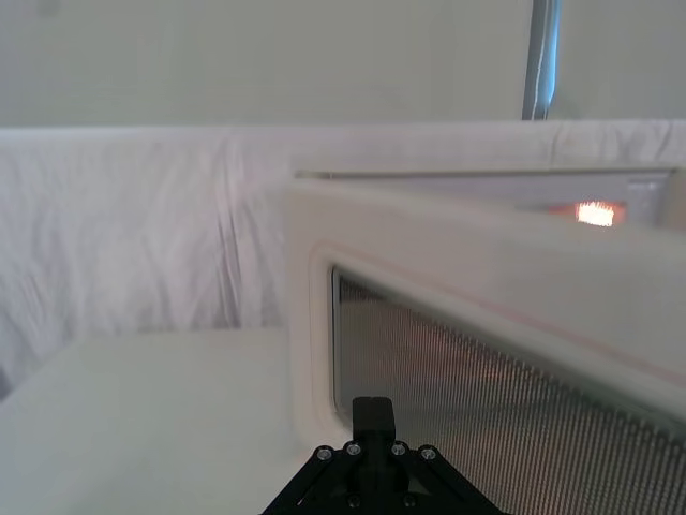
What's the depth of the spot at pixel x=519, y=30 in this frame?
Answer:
It's 883mm away.
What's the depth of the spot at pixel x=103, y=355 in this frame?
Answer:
It's 566mm away.
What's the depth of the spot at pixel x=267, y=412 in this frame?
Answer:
It's 451mm away.
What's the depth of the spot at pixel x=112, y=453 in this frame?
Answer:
It's 394mm away.
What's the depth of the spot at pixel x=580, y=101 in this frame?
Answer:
It's 930mm away.
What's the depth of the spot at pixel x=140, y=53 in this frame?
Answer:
It's 828mm away.
